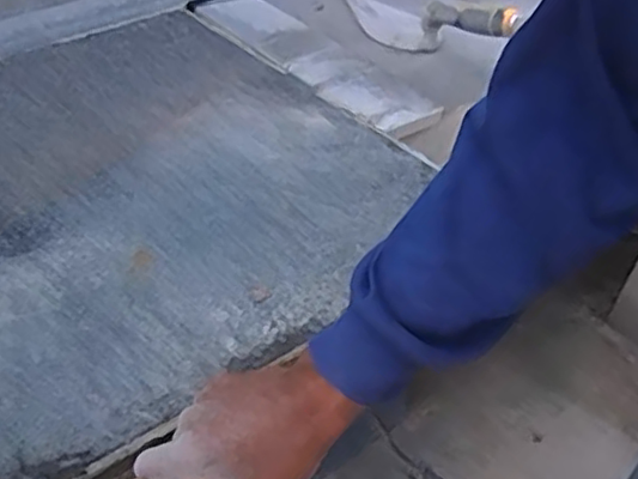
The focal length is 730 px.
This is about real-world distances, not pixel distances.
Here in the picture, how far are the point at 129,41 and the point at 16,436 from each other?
608 mm

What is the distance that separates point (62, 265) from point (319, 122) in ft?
1.108

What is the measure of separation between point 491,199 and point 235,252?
0.921 feet

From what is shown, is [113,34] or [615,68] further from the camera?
[113,34]

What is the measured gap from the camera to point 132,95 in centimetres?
84.0

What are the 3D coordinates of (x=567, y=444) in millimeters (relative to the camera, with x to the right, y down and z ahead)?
(497, 418, 1508)

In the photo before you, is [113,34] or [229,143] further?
[113,34]

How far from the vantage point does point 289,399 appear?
43.1 centimetres

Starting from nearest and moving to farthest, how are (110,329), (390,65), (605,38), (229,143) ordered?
1. (605,38)
2. (110,329)
3. (229,143)
4. (390,65)

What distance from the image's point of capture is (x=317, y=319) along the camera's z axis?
22.71 inches

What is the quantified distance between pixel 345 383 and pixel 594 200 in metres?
0.166

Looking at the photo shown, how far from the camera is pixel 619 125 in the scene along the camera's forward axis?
0.372 m

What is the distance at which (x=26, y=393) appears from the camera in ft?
1.638

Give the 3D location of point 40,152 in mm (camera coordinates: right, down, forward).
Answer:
(-288, -89, 730)

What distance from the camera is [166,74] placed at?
34.71 inches

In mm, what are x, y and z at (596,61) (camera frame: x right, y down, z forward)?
(128, -82, 366)

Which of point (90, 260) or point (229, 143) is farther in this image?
point (229, 143)

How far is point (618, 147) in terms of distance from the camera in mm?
376

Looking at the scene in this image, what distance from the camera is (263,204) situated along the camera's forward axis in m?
0.691

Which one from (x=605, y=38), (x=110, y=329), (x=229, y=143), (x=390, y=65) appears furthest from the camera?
(x=390, y=65)

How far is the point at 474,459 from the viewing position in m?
1.484

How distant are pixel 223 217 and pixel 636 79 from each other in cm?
39.0
